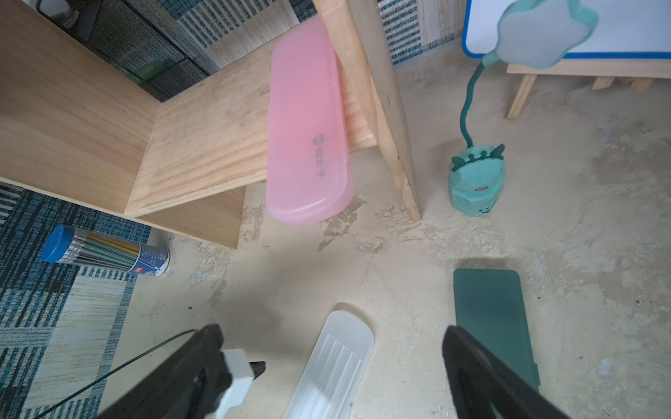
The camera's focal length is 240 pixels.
(1) What is the distance that the fingertips are from the green case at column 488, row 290?
Solution: Around 0.270m to the green case.
